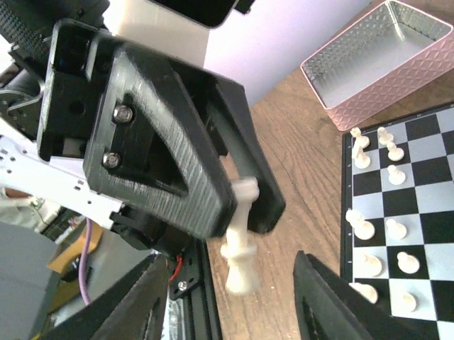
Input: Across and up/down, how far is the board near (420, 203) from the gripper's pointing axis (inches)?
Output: Right: 7 inches, down: 3 inches.
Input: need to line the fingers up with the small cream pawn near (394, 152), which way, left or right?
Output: Right.
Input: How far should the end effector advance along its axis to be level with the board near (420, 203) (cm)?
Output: Around 16 centimeters.
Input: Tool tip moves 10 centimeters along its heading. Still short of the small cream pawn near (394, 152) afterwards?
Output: Yes.
